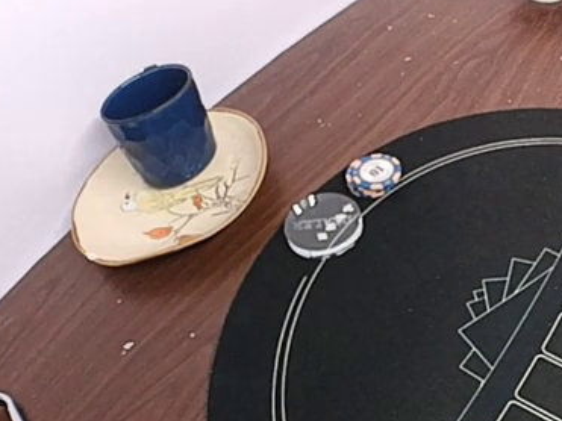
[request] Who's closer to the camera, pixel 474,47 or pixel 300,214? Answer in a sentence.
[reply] Of the two, pixel 474,47 and pixel 300,214, the one nearest the camera is pixel 300,214.
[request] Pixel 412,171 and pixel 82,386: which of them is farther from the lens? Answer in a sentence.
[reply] As for pixel 412,171 and pixel 82,386, the farther away is pixel 412,171.
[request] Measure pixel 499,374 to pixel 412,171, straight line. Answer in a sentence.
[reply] The vector from pixel 499,374 to pixel 412,171 has a length of 7.5 inches.
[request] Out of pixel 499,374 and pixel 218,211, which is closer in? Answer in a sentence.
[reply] Of the two, pixel 499,374 and pixel 218,211, the one nearest the camera is pixel 499,374.
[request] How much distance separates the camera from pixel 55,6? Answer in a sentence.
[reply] The photo places pixel 55,6 at a depth of 16.4 inches.
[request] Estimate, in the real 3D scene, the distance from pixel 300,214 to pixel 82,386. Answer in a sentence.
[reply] The distance separating pixel 300,214 and pixel 82,386 is roughly 8.6 inches.
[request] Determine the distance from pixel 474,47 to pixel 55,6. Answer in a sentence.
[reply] Between pixel 474,47 and pixel 55,6, the distance is 17.3 inches.
